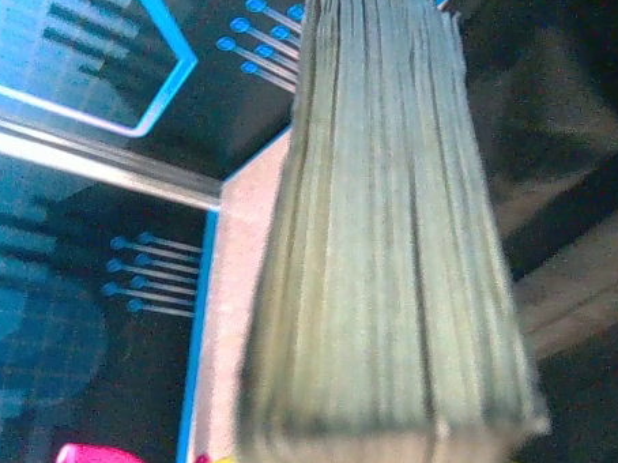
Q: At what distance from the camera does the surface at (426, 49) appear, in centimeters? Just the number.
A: 8
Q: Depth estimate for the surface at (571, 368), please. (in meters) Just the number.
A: 0.23
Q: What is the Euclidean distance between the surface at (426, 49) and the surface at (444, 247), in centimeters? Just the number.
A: 3
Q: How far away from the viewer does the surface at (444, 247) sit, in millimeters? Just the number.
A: 59
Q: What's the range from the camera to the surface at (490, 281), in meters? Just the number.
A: 0.06
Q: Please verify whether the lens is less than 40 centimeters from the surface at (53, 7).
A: No.
